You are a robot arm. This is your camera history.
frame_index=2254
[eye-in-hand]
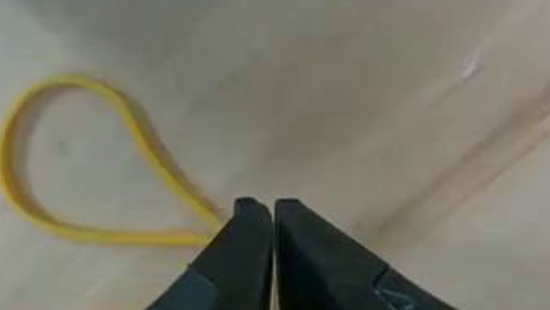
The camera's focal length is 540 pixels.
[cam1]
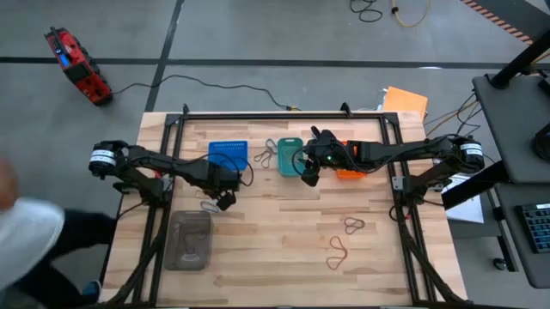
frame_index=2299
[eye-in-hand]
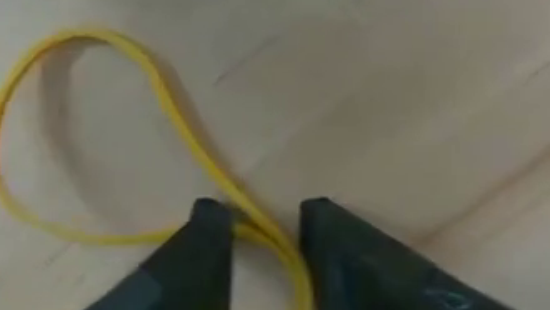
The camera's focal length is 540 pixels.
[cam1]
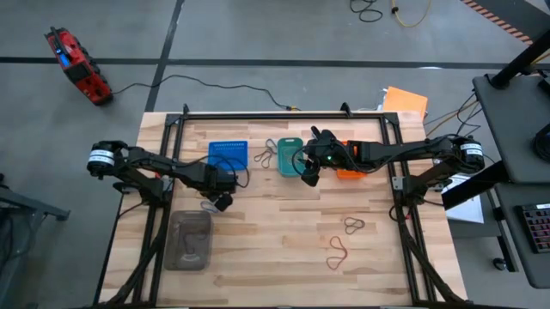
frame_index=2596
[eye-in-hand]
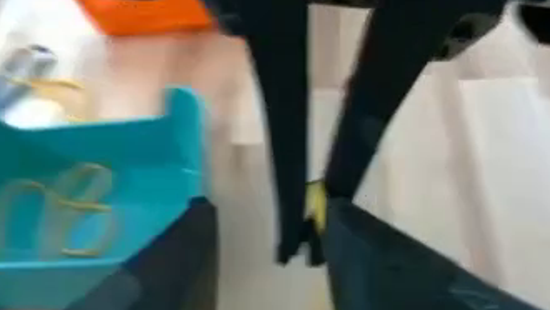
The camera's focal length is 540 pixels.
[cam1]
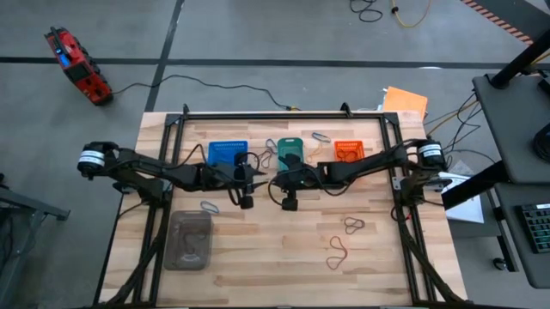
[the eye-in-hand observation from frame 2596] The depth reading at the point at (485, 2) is 5 inches.
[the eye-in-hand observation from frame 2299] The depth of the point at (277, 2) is 4 inches.
